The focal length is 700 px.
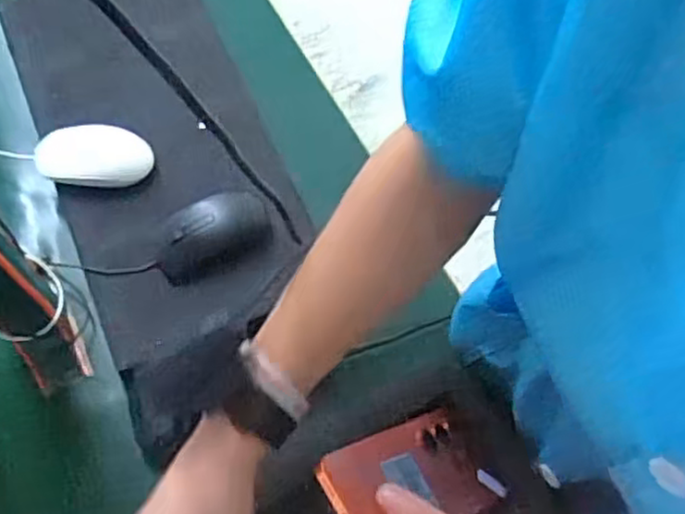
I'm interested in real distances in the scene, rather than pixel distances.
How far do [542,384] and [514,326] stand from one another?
4.3 cm

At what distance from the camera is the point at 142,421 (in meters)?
0.598

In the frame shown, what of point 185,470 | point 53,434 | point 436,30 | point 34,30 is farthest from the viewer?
point 34,30

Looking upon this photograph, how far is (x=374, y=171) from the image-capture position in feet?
1.370

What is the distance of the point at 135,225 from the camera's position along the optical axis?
671 mm

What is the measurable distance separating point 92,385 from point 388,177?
37.5cm

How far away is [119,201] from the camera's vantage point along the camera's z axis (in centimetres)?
69.2

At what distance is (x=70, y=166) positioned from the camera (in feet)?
2.170

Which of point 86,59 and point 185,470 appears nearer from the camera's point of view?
point 185,470

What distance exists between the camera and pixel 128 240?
2.176ft

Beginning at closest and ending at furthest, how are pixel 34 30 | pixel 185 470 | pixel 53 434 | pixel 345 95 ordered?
pixel 185 470 → pixel 53 434 → pixel 34 30 → pixel 345 95

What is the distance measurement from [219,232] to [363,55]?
113.6 cm

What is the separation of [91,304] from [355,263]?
0.326 metres

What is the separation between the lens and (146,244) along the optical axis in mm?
658

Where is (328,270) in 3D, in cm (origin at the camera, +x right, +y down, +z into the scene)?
(-1.0, 0.8, 43.1)

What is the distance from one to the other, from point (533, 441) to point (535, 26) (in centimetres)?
34.2

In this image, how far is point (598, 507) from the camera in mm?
461

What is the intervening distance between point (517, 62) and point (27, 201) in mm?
569

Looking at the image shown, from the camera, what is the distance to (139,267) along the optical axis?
0.649 metres

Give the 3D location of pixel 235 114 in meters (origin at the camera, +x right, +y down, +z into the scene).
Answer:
(-0.114, -0.150, 0.732)

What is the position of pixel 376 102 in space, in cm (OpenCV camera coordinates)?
(7.3, -35.2, 159.8)

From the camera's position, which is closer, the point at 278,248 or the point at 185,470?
the point at 185,470

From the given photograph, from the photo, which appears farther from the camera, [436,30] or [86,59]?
[86,59]
